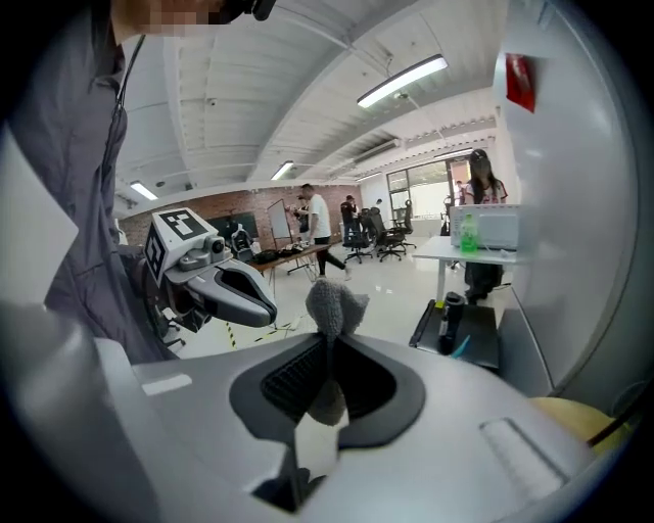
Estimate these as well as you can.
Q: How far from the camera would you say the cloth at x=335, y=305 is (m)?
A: 0.10 m
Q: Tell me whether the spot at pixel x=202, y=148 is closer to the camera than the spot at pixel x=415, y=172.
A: yes
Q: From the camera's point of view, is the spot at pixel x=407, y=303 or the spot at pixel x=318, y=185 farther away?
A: the spot at pixel x=318, y=185
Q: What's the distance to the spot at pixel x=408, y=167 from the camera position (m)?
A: 3.76 m
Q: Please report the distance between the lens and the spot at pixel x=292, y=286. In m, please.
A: 2.49 m
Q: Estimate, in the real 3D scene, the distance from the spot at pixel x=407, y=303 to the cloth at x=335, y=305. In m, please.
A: 1.79 m
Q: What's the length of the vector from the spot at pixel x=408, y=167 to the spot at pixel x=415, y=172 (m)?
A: 0.25 m
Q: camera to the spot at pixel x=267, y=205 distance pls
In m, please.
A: 3.61 m
